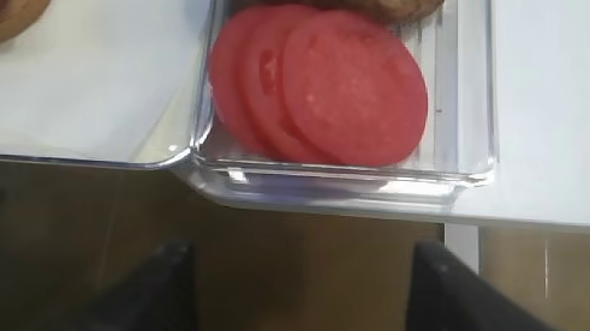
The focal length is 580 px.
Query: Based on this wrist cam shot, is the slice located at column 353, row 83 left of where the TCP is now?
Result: Nope.
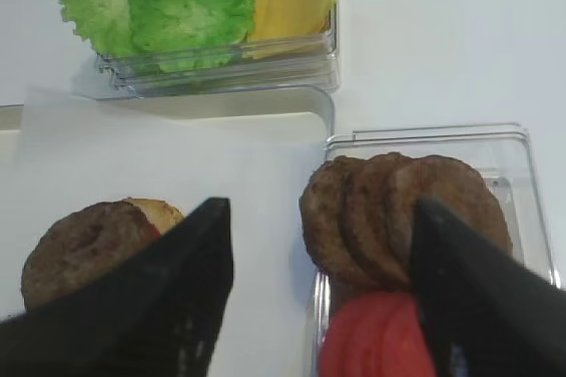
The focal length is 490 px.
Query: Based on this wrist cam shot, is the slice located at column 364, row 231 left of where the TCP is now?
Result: Nope.
